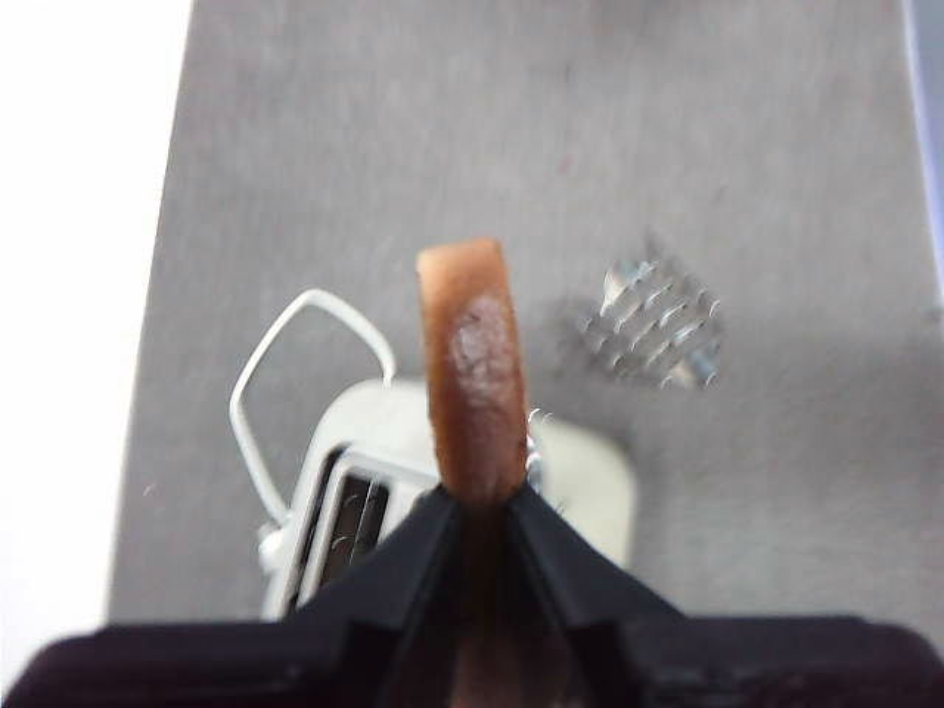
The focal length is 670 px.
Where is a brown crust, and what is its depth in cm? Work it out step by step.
Position in the image: (469, 332)
Edge pixels: (463, 242), (486, 505)
Apparent size = √((486 - 463)² + (505 - 242)²) = 264 px
Actual size ≈ 4.6 cm
Distance from the camera = focal length · actual size / apparent size = 670 · 4.6 / 264 = 11.7 cm
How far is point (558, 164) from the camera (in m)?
0.565
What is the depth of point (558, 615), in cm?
8.4
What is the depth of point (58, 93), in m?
0.704
